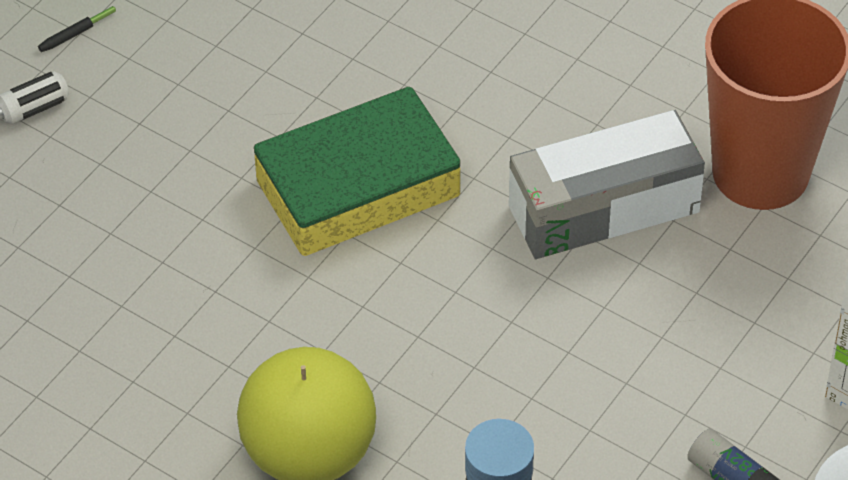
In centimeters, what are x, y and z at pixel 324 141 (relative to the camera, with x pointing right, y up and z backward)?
(-5.7, 5.6, -154.8)

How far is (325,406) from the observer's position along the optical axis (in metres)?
1.394

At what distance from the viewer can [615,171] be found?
4.966 feet

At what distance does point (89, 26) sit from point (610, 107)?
0.319m

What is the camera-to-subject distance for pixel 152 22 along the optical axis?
1.650 m

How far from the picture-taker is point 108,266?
5.030 feet

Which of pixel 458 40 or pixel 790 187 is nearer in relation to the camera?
pixel 790 187

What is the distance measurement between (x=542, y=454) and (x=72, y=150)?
0.345m

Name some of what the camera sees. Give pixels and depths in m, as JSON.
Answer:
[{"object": "cup", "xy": [764, 128], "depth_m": 1.487}, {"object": "sponge", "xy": [357, 170], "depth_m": 1.534}]

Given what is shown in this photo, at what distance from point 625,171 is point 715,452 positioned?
178 millimetres

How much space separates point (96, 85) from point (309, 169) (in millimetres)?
164

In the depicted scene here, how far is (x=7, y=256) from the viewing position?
153.8 centimetres

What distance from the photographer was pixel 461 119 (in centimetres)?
159.9

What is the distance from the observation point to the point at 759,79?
155.4 centimetres

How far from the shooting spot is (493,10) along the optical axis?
1.654m

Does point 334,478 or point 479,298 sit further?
point 479,298

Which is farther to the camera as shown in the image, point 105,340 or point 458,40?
point 458,40

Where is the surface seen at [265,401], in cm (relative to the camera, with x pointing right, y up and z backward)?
(-8.2, -8.3, -139.9)
